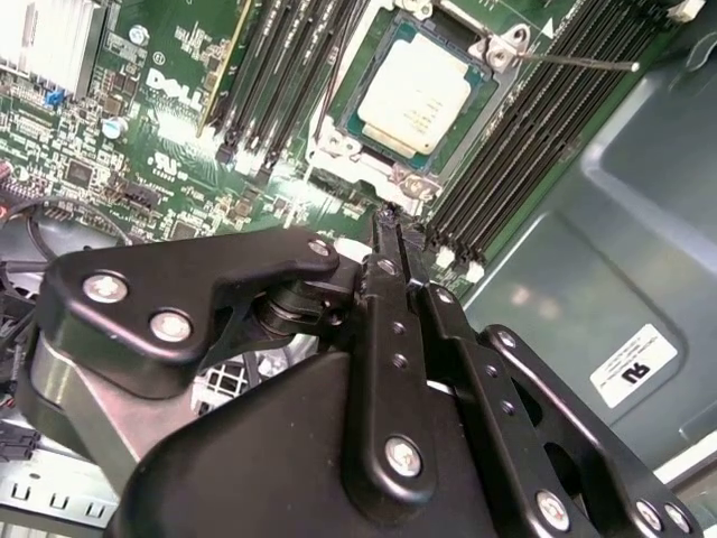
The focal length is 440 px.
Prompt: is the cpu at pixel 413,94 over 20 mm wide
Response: yes

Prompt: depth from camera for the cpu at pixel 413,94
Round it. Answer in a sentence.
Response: Along the camera's viewing axis, the cpu at pixel 413,94 is 20 cm out.

